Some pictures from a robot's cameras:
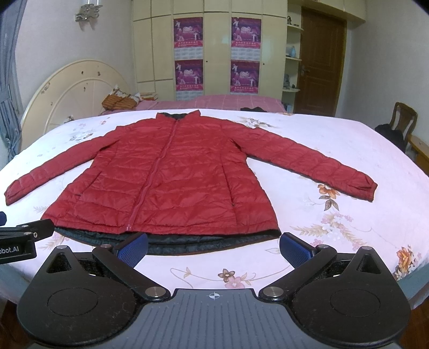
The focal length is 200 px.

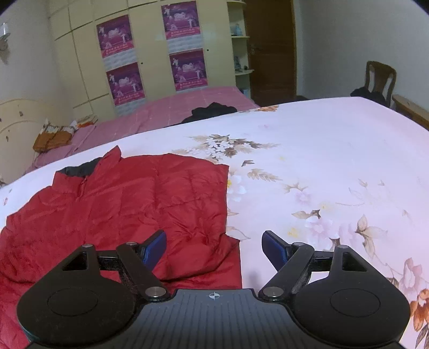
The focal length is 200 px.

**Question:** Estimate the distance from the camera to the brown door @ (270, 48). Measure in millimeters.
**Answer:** 2274 mm.

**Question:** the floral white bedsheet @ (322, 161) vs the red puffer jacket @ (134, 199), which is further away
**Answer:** The floral white bedsheet.

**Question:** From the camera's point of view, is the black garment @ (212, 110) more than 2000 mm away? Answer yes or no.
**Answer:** No.

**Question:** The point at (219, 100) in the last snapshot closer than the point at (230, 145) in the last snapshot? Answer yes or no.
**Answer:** No.

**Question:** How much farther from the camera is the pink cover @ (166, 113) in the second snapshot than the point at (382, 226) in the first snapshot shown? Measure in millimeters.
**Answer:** 989 mm.

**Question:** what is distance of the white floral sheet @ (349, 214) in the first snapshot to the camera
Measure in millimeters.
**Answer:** 347 mm.

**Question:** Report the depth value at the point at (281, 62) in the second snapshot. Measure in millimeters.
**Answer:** 2439 mm.

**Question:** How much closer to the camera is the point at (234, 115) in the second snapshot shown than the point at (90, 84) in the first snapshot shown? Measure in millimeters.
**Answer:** 837 mm.

